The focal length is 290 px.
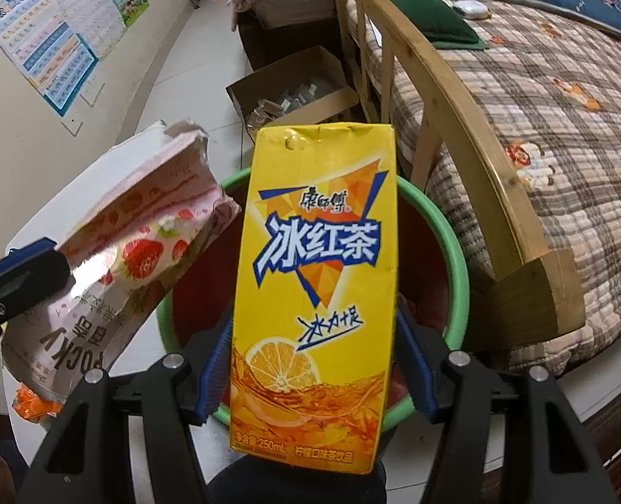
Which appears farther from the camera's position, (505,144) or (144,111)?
(144,111)

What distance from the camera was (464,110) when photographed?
0.580 ft

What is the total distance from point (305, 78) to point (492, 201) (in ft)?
2.471

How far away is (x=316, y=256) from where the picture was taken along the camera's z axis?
0.315 ft

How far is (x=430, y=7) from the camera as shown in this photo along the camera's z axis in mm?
363

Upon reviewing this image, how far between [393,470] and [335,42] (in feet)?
3.749

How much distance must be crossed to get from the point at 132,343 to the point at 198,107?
112.3 centimetres

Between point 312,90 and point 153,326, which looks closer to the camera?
point 153,326

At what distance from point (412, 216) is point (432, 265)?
0.044m

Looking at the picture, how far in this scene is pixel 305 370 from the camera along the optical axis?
0.091 meters

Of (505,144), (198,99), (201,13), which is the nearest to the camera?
(505,144)

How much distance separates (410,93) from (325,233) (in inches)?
13.86

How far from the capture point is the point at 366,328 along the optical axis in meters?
0.090

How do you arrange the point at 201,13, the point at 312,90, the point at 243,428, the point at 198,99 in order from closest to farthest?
the point at 243,428, the point at 312,90, the point at 198,99, the point at 201,13

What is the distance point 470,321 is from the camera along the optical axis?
22.1 cm

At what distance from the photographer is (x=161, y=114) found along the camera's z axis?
1.110 metres

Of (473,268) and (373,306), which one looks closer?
(373,306)

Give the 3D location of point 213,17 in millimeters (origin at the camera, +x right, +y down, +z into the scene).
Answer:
(-723, -1688, 1492)

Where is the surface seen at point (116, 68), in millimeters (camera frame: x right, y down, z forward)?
(-948, -857, 942)

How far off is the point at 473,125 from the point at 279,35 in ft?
2.345

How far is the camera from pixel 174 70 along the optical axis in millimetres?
1256

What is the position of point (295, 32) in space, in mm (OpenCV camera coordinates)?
(-44, -605, 631)

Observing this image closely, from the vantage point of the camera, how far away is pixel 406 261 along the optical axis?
0.273 metres
